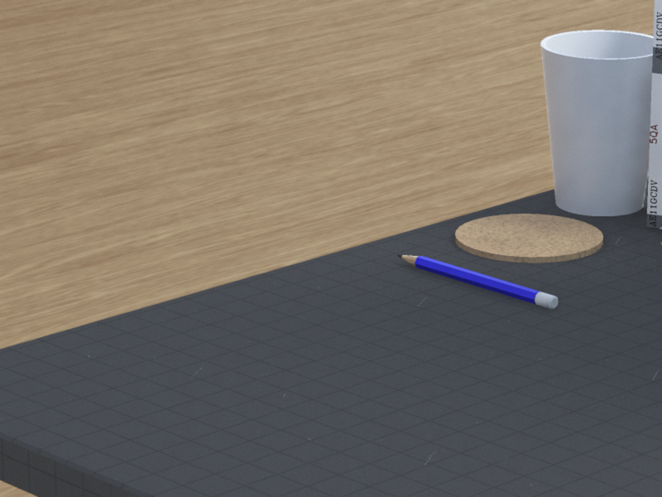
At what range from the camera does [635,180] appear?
6.422 ft

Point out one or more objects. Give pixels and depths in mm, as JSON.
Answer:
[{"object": "cup", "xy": [599, 119], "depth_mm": 1931}, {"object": "pencil", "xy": [482, 281], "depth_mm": 1804}]

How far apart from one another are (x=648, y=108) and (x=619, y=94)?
28 millimetres

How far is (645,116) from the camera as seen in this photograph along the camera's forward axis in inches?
76.41

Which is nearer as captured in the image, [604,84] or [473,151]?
[604,84]

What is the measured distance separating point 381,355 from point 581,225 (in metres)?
0.286

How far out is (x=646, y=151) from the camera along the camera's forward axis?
1957mm

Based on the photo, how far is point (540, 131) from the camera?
5.632 metres

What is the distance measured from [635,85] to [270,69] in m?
4.216

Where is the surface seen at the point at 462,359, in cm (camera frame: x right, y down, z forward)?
(7.7, 6.5, 168.1)

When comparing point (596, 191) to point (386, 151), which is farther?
point (386, 151)

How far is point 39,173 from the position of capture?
533.7cm

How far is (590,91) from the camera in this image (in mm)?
1925

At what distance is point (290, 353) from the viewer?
5.545ft

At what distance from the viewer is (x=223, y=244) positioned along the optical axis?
4912 mm

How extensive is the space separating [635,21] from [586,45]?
4.615 meters

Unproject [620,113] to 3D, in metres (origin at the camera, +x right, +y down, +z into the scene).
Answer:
(0.194, -0.090, 1.930)

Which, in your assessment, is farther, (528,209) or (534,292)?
(528,209)
